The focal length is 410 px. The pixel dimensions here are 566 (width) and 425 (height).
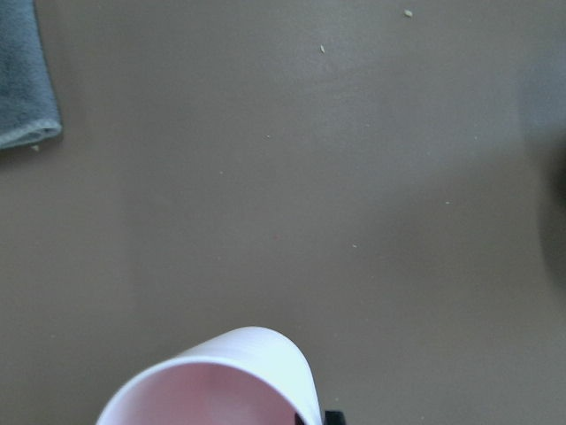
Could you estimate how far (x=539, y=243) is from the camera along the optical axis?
0.233 meters

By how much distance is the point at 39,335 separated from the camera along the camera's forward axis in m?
0.231

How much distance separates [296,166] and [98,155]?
11.7 cm

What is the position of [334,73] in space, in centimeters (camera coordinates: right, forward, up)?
(3.0, 24.5, 8.2)

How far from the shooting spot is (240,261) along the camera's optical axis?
23.4cm

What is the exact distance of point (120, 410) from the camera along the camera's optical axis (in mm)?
172

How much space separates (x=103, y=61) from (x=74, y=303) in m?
0.144

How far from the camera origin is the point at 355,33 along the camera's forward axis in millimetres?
248

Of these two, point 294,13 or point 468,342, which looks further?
point 294,13

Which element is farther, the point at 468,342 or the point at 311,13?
the point at 311,13

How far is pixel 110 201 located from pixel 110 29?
10.6 cm

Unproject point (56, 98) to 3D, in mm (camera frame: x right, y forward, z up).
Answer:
(-137, 245, 68)

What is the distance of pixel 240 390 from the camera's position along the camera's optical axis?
0.220m

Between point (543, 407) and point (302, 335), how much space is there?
0.451 ft

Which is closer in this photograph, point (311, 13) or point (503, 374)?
point (503, 374)

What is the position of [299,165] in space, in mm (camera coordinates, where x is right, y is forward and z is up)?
(9, 240, 27)

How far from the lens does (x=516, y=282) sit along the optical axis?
0.757 feet

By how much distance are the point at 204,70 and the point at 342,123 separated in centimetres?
8.9

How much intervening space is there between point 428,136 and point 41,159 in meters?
0.229

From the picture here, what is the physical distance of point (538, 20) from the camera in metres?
0.247

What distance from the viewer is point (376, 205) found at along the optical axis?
0.776 ft
